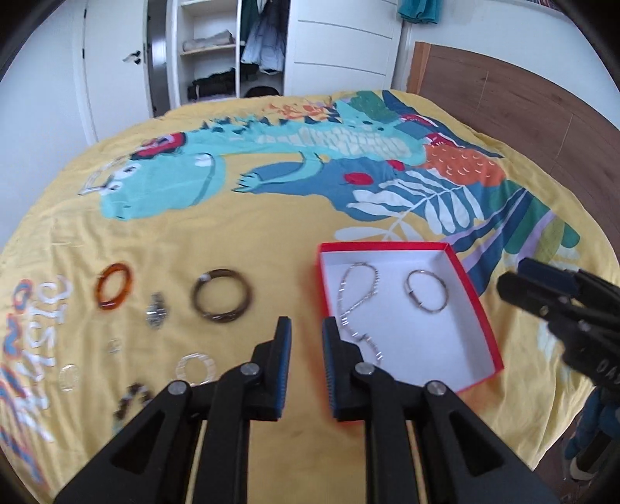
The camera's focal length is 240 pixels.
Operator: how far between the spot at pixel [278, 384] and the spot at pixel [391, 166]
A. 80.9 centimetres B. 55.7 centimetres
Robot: B.
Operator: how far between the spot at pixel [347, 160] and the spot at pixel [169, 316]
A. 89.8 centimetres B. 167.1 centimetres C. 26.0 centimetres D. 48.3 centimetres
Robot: D.
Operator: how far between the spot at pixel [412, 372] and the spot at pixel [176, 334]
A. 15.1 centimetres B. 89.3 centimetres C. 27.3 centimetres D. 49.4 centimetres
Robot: C.
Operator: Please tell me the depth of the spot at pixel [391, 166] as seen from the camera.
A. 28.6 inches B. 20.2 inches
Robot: B.
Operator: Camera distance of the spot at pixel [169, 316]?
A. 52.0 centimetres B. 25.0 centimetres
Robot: B.
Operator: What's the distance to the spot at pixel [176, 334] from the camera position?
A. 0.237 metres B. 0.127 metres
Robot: A.
